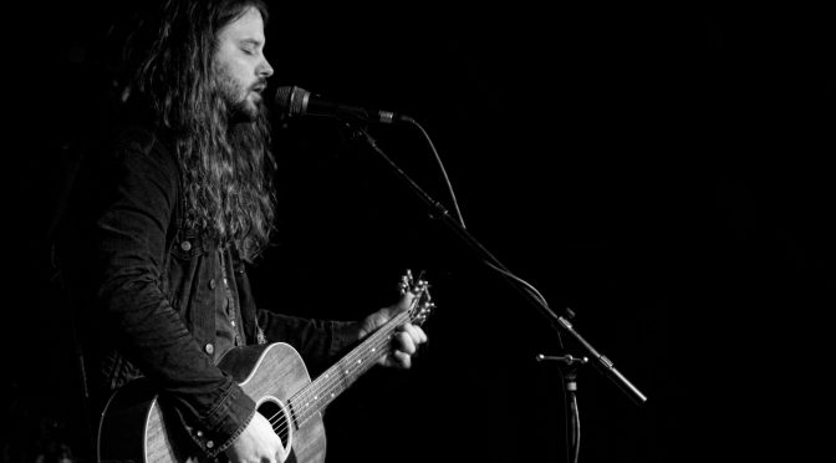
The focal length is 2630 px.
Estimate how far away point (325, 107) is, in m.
4.263
